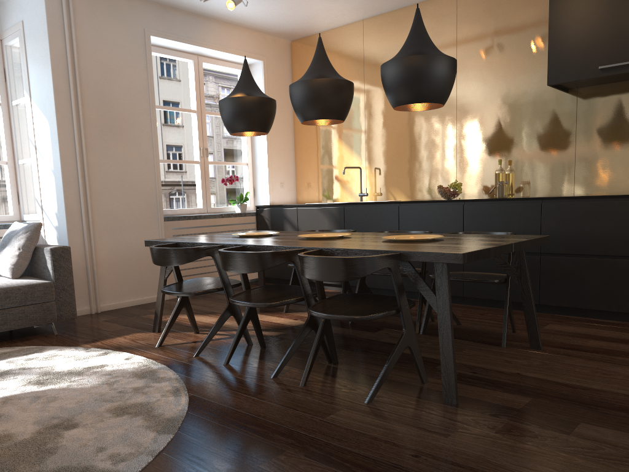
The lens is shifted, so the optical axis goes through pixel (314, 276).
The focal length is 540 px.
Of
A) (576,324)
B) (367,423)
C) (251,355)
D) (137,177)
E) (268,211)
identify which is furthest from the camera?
(268,211)

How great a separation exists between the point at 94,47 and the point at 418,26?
3087mm

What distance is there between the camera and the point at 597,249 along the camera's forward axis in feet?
12.6

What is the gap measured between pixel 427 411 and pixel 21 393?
200 centimetres

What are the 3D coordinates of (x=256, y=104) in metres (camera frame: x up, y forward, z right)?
(1.18, 3.71, -0.40)

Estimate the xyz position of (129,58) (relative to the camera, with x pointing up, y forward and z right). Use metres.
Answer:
(1.97, 4.91, -1.68)

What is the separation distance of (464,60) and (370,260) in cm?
346

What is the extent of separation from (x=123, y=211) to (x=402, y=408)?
3546mm

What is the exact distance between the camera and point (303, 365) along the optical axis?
3.07 m

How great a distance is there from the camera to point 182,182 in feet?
169

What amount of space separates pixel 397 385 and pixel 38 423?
165cm

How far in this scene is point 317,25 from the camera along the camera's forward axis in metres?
5.86

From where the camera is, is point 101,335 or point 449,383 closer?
point 449,383

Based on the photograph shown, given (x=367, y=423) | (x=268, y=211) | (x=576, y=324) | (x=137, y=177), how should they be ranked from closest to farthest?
(x=367, y=423), (x=576, y=324), (x=137, y=177), (x=268, y=211)

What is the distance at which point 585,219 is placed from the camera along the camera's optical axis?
388cm

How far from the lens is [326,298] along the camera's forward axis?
9.46 ft

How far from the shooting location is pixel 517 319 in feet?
13.1

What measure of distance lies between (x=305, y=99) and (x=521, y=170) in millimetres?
2450

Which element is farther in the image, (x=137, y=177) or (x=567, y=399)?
(x=137, y=177)

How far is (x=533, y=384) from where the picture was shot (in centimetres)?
265

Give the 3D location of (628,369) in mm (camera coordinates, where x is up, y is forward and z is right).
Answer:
(-479, 2824, 1633)

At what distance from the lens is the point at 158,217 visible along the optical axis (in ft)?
17.2

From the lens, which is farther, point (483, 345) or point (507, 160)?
point (507, 160)
